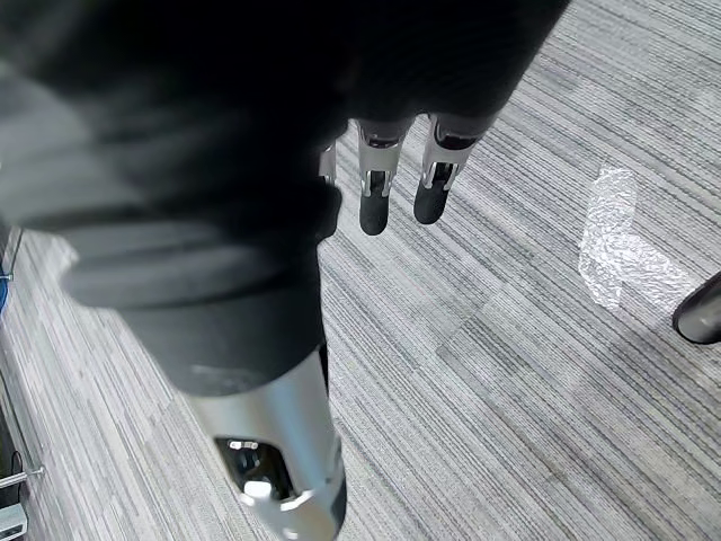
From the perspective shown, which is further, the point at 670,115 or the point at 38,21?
the point at 670,115

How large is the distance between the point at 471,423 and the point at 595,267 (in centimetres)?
30.4

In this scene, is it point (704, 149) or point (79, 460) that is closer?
point (704, 149)

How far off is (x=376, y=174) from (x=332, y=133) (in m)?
0.072

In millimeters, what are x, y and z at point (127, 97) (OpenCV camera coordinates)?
(-24, -21, 37)

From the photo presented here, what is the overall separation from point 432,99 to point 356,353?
61.1 cm

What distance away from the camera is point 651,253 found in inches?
19.19

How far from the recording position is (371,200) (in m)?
0.161

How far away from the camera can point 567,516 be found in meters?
0.466

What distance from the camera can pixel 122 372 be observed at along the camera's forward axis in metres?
1.124

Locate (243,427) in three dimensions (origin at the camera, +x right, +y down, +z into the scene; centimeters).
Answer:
(-1.9, 2.6, 6.1)

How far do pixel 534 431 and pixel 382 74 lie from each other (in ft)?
1.877

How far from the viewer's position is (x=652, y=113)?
50.2 cm

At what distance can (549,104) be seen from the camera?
567 mm

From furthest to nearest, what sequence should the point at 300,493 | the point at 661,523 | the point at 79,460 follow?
the point at 79,460 → the point at 661,523 → the point at 300,493

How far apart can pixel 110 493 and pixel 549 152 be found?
1.611 metres

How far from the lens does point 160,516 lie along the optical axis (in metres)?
1.011

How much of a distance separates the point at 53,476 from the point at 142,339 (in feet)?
6.534

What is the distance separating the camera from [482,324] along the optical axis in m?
0.551

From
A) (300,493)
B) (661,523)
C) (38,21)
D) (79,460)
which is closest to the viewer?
(38,21)

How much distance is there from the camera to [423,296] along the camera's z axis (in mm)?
604

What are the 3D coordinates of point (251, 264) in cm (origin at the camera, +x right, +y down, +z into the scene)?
(-1.4, -0.3, 4.8)
